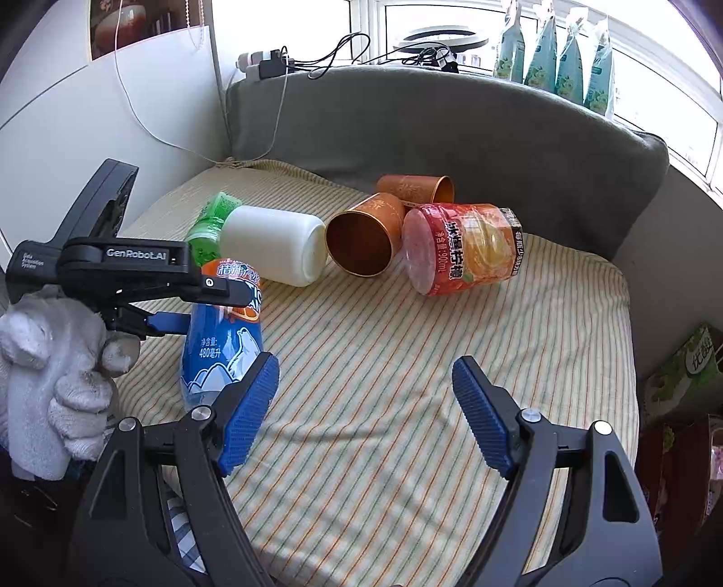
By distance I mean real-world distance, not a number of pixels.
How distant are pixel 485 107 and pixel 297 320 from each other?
351 mm

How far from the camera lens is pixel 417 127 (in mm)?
358

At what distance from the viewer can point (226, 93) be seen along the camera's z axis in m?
0.475

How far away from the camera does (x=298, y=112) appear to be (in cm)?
42.8

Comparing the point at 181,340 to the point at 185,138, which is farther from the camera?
the point at 185,138

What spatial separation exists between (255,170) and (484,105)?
0.448 m

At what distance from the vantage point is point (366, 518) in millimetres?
131

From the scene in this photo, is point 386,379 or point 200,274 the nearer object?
point 200,274

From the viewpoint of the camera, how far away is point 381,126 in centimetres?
38.2

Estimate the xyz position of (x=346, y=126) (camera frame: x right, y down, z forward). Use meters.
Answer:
(-0.027, -0.265, 0.408)

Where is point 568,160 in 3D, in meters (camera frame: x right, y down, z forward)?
(0.271, -0.166, 0.265)

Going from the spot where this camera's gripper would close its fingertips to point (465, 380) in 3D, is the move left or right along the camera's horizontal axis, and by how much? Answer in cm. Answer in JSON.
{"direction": "right", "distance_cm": 4.0}

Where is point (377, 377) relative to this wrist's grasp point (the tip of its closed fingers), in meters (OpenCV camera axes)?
(0.010, 0.033, 0.075)

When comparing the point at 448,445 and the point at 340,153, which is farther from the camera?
the point at 340,153

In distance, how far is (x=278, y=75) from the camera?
16.44 inches

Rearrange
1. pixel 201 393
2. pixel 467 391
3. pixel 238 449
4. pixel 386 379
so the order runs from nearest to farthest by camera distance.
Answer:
1. pixel 238 449
2. pixel 467 391
3. pixel 201 393
4. pixel 386 379

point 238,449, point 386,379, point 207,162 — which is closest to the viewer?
point 238,449

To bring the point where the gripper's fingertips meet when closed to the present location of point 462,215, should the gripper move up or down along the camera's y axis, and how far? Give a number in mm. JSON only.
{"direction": "up", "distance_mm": 94}

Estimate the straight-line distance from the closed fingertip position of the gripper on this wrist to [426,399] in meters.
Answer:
0.087

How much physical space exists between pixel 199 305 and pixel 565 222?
450 millimetres

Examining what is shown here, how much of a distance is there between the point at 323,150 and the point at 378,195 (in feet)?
0.763

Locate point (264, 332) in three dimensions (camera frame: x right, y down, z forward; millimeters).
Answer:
(-89, 42, 238)

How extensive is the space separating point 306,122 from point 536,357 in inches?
19.54

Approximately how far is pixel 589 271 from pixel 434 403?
0.266 metres

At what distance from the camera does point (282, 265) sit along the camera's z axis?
9.58 inches

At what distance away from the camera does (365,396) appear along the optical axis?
19.4cm

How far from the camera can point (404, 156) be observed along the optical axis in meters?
0.399
